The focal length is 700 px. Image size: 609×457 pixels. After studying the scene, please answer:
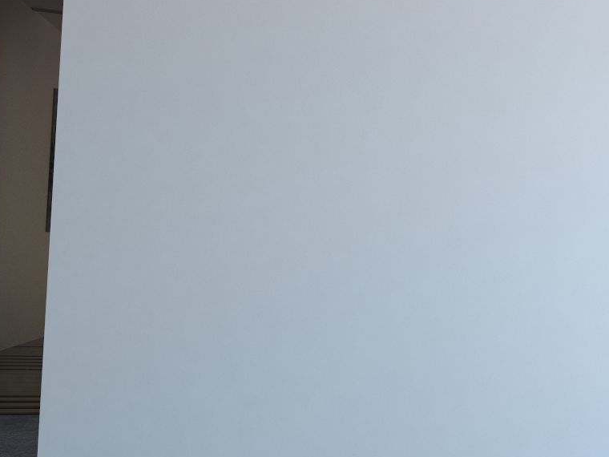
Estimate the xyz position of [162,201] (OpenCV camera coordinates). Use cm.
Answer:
(-37, -7, 191)

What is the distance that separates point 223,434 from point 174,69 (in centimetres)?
97

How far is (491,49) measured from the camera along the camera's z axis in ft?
6.26

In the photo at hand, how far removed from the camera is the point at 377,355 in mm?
1889

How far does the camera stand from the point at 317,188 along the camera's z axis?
6.25 ft

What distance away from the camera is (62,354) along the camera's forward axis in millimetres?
1902

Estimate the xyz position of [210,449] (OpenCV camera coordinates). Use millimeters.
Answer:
(-247, 583, 1889)

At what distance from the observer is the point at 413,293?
1.89 m

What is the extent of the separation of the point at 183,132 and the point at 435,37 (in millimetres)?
729

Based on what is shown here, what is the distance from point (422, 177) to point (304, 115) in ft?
1.18

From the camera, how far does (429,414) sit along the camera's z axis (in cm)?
188

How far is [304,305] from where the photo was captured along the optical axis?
1.90 meters

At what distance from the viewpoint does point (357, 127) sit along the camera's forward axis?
6.26ft

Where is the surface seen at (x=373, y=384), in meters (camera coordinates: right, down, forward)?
(0.19, 0.42, 1.89)

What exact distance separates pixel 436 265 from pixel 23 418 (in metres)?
2.28

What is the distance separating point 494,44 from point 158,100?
0.92 m

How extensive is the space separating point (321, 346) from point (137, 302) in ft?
1.63

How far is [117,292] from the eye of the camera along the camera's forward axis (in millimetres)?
1906
